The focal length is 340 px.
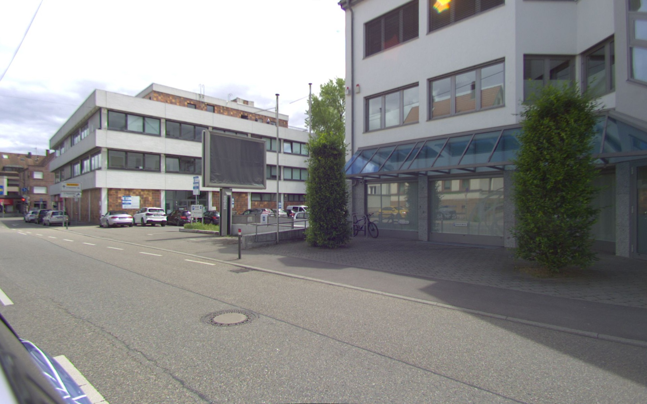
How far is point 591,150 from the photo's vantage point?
272 inches

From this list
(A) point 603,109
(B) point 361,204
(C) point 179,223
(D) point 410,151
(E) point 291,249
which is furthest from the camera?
(C) point 179,223

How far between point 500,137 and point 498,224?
2727 millimetres

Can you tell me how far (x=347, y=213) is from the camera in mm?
11833

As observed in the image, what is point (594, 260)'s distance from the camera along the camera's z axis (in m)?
6.70

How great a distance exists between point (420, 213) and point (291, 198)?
35.1m

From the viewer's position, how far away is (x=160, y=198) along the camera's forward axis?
34.9 meters

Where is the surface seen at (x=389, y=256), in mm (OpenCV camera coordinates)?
(2071, 1561, 9810)

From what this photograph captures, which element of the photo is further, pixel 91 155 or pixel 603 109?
pixel 91 155

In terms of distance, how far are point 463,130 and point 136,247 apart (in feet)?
44.1

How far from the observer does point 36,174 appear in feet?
223

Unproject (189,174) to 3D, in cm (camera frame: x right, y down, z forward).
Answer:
(-1424, -280, 3707)

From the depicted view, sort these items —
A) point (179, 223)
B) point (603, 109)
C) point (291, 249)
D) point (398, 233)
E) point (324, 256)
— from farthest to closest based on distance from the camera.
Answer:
point (179, 223) > point (398, 233) > point (291, 249) > point (324, 256) > point (603, 109)

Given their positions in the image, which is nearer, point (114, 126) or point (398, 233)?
point (398, 233)

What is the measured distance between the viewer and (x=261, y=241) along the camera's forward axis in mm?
12158

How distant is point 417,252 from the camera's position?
10.1 metres

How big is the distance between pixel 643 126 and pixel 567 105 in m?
2.80

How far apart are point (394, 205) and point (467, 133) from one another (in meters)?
4.00

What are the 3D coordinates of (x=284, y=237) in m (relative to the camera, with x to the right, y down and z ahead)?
(-1.31, 1.36, 12.94)

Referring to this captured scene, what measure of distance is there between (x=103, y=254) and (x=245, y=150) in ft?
29.5

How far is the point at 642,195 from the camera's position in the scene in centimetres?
818

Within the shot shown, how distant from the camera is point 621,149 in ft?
27.7

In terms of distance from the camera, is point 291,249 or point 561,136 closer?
point 561,136
